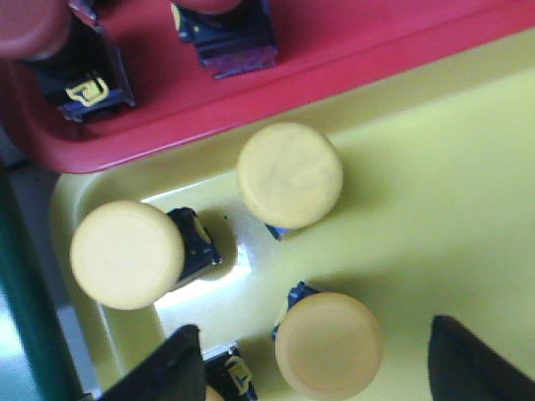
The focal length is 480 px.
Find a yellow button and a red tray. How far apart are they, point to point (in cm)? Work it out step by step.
Yellow button: pixel (288, 165), depth ≈ 17.3 cm
Red tray: pixel (339, 46), depth ≈ 24.9 cm
Difference in the image plane ≈ 7.3 cm
Depth difference = 24.9 - 17.3 = 7.6 cm
Distance = √(difference in the image plane² + depth difference²) = √(7.3² + 7.6²) = 10.5 cm
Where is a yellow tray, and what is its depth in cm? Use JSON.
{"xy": [481, 212], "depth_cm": 25.2}
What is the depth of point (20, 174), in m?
0.244
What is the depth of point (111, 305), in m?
0.170
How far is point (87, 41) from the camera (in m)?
0.196
